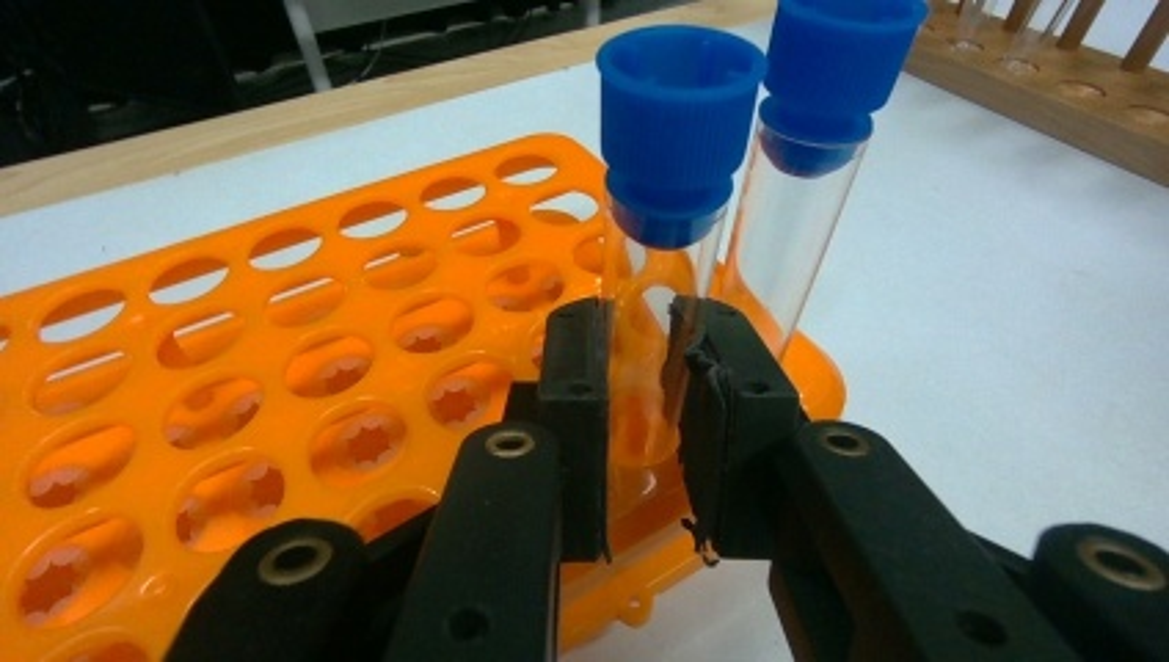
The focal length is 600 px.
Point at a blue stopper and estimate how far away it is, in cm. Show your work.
Location: (685, 73)
Edges: (602, 136), (748, 136)
Size in pixels = 748 - 602 = 146 px
Physical size: about 1.3 cm
Depth = focal length * physical size / size in pixels = 600 * 1.3 / 146 = 5.3 cm
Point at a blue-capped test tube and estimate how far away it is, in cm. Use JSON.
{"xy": [839, 48], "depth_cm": 6.5}
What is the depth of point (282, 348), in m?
0.124
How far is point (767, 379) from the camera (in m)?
0.076
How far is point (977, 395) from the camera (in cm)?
17.1
